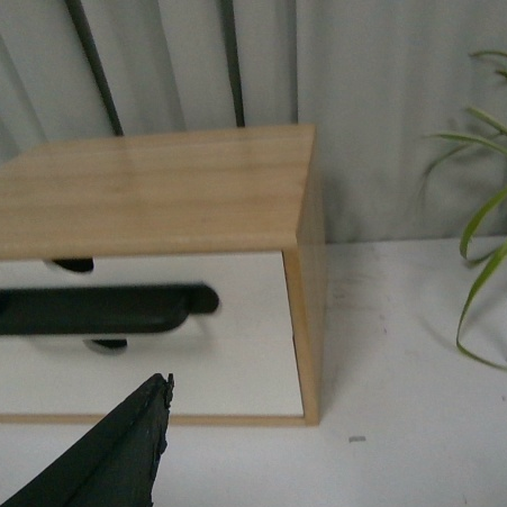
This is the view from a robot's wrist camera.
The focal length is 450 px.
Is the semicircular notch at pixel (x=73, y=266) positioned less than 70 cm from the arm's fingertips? Yes
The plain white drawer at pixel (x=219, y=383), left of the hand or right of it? Easy: left.
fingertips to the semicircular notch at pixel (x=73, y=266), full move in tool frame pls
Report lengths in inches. The TCP reaches the semicircular notch at pixel (x=73, y=266) after a tool-frame translation of 7.1 in to the left, 3.7 in down and 8.7 in forward.
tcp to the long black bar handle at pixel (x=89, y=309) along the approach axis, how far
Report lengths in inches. Around 7.8 in to go.
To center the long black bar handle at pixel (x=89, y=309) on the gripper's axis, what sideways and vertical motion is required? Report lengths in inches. Move the gripper 6.4 in to the left and 4.7 in down.
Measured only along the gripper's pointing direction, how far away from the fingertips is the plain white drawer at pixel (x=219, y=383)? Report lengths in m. The plain white drawer at pixel (x=219, y=383): 0.226 m.
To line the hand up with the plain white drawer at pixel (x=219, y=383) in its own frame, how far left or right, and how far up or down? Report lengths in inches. To center the plain white drawer at pixel (x=219, y=383) on the tool axis, the gripper moves 3.1 in to the left and 8.6 in down.
